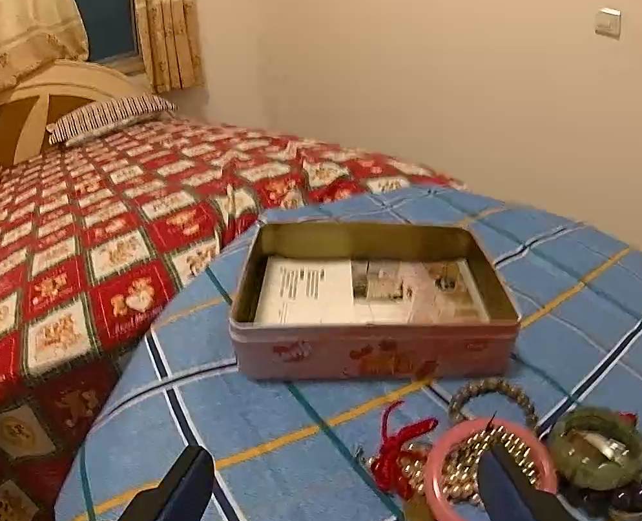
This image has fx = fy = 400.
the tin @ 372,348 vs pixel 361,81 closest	tin @ 372,348
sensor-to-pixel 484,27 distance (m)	1.201
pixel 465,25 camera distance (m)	1.252
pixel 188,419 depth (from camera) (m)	0.226
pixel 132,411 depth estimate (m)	0.232
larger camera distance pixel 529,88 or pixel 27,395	pixel 529,88
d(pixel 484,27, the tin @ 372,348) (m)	1.453
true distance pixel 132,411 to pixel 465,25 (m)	1.582
